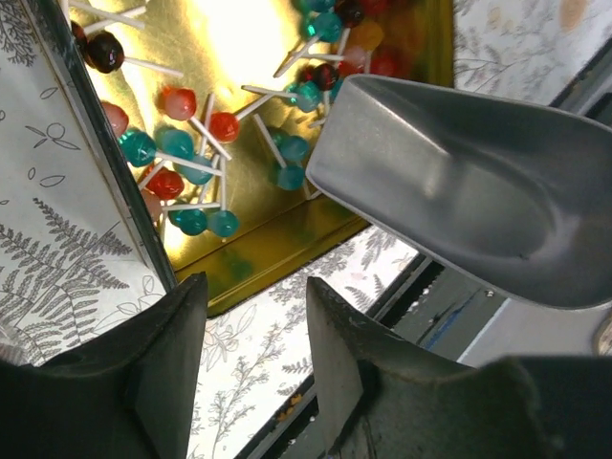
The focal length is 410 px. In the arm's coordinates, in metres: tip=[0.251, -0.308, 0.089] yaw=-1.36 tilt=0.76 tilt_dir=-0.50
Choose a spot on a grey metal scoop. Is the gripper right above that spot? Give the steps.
Grey metal scoop: at (505, 184)
Where the gripper would land: (186, 236)
Offset right in the image ~ 0.133 m
Offset up in the image ~ 0.027 m
Image right, in the arm's axes = (cos(yaw), sin(yaw)) = (cos(-1.36), sin(-1.36)) = (0.209, -0.978)
Image up, in the arm's axes = (-sin(yaw), cos(yaw)) = (0.978, 0.209)
Move = offset right * image right + offset up * image up = 0.133 * (0.209, -0.978) + 0.027 * (0.978, 0.209) = (0.054, -0.124) m
New position = tip + move = (0.251, -0.308) + (0.054, -0.124) = (0.305, -0.432) m
Distance to move = sqrt(0.054**2 + (-0.124)**2) = 0.135 m
Lined up (within 0.02 m)? 0.135 >= 0.02, so no
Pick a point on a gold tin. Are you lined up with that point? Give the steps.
Gold tin: at (224, 40)
Where the gripper would land: (186, 236)
Offset right in the image ~ 0.025 m
Offset up in the image ~ 0.090 m
Image right, in the arm's axes = (cos(yaw), sin(yaw)) = (cos(-1.36), sin(-1.36)) = (0.209, -0.978)
Image up, in the arm's axes = (-sin(yaw), cos(yaw)) = (0.978, 0.209)
Move = offset right * image right + offset up * image up = 0.025 * (0.209, -0.978) + 0.090 * (0.978, 0.209) = (0.093, -0.006) m
New position = tip + move = (0.251, -0.308) + (0.093, -0.006) = (0.344, -0.314) m
Distance to move = sqrt(0.093**2 + (-0.006)**2) = 0.093 m
Lined up (within 0.02 m)? 0.093 >= 0.02, so no
